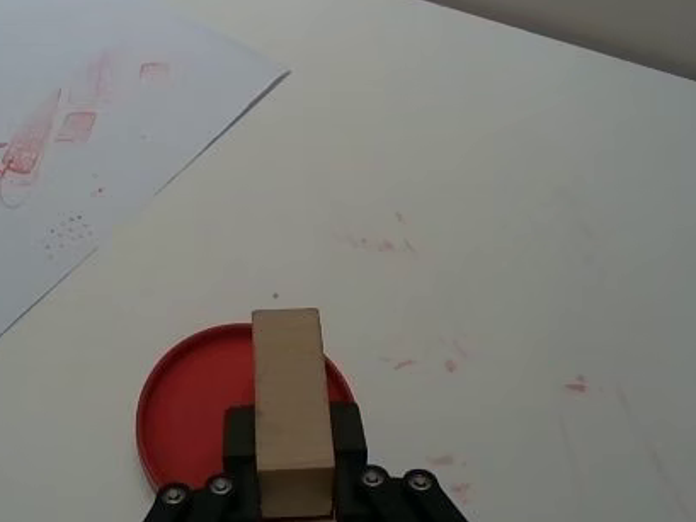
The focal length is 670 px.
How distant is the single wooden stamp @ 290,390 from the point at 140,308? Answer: 87 millimeters.
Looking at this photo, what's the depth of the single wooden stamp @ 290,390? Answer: 164 millimeters.
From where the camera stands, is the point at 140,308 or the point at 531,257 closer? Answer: The point at 140,308.
